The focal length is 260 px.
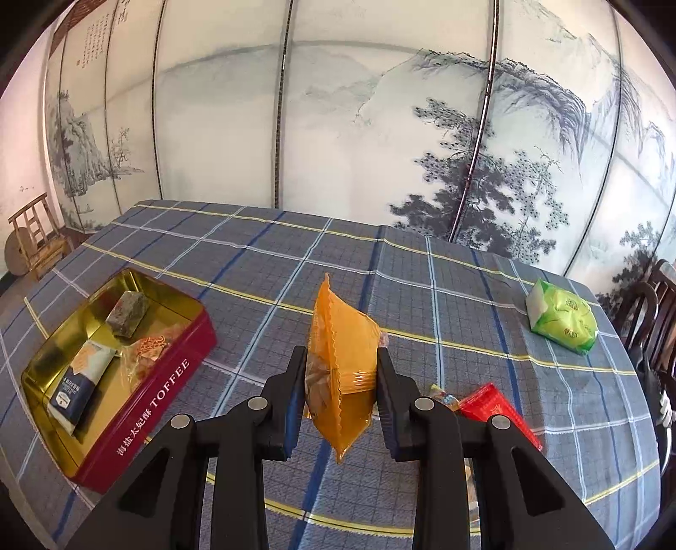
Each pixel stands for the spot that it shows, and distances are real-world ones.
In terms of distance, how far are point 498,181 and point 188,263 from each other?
0.708 meters

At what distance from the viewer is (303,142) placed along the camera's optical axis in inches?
23.36

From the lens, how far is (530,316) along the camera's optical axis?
1.127ft

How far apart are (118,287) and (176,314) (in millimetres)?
105

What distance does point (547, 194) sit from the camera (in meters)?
0.518

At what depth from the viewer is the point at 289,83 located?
497 mm

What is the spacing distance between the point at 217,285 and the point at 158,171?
0.743 metres

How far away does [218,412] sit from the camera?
0.203 metres

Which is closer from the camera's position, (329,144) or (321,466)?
(321,466)

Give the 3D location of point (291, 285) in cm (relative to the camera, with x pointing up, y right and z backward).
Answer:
(0.2, -6.7, -35.9)

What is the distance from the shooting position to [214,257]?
39.3 cm

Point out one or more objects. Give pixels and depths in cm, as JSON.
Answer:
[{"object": "crinkle-edged orange plastic snack packet", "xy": [343, 364], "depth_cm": 9.5}, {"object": "blue checked tablecloth", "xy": [261, 270], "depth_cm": 37.7}]

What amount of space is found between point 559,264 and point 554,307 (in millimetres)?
546

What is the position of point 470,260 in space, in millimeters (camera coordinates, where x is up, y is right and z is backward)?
(52, 260, -471)

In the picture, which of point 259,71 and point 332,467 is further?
point 259,71

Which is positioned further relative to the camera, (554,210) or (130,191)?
(130,191)

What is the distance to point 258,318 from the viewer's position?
0.303 m

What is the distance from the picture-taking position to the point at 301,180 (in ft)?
2.161
